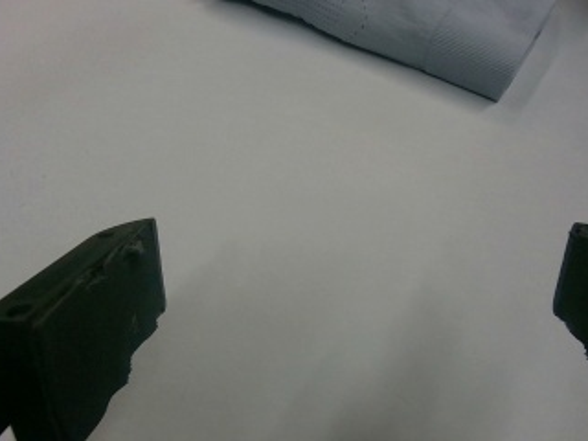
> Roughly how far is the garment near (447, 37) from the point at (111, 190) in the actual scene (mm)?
220
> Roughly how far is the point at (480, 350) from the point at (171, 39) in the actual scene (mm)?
287
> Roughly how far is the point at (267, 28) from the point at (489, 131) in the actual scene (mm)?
184
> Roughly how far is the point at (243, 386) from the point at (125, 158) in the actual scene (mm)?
141
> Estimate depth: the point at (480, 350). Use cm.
15.5
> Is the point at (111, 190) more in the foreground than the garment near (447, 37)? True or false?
true
